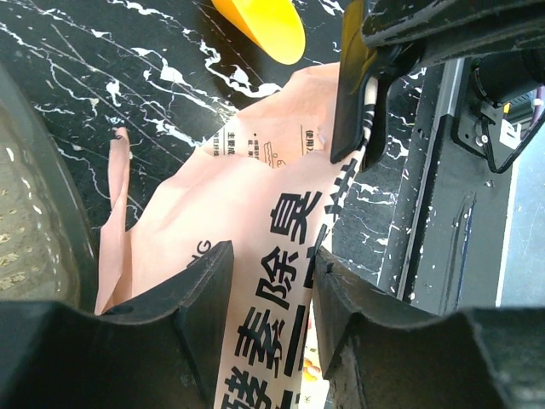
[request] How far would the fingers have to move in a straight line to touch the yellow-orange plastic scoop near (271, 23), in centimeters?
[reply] 22.4 cm
